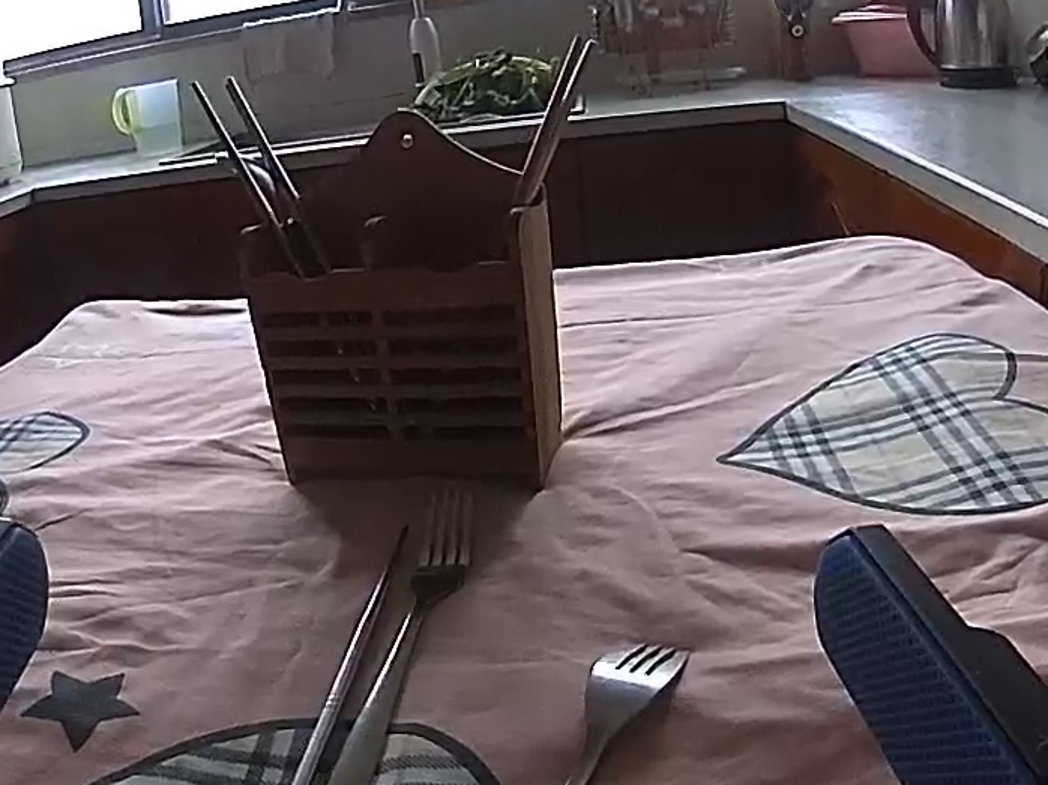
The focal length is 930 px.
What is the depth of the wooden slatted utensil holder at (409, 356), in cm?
49.1
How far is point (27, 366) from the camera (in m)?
0.730
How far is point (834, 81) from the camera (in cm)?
167.0
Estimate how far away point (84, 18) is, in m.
2.414
